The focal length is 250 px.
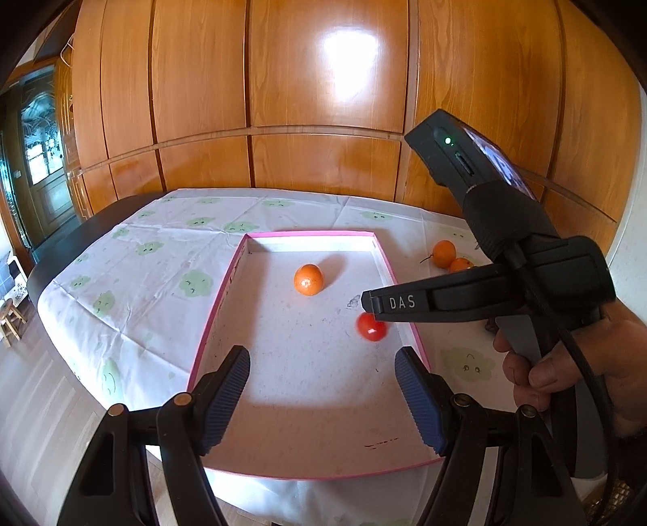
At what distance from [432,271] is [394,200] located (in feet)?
0.941

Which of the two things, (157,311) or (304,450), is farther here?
(157,311)

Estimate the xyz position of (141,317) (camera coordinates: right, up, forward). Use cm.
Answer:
(-22.4, -4.5, 24.7)

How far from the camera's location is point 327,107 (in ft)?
1.476

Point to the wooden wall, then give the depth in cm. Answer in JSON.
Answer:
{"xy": [323, 101], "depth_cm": 44.3}

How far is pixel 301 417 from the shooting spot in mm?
173

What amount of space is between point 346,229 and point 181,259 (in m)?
0.277

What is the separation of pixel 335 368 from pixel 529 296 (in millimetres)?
172

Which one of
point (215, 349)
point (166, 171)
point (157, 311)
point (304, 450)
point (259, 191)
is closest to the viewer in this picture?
point (304, 450)

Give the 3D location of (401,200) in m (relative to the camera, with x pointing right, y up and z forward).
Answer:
(0.191, 0.195, 0.550)

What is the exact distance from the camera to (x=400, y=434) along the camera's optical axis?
0.522 ft

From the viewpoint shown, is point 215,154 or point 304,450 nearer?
point 304,450

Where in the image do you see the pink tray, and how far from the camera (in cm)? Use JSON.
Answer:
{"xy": [214, 319], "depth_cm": 22.1}

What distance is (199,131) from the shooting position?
54.4cm

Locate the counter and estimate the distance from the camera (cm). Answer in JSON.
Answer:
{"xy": [134, 259], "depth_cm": 35.4}

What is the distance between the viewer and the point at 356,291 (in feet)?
0.944

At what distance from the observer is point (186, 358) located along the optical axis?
21.0cm

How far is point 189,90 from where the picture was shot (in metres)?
0.463

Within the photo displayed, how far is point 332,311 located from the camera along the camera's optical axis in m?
0.263

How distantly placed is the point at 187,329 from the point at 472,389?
300 millimetres
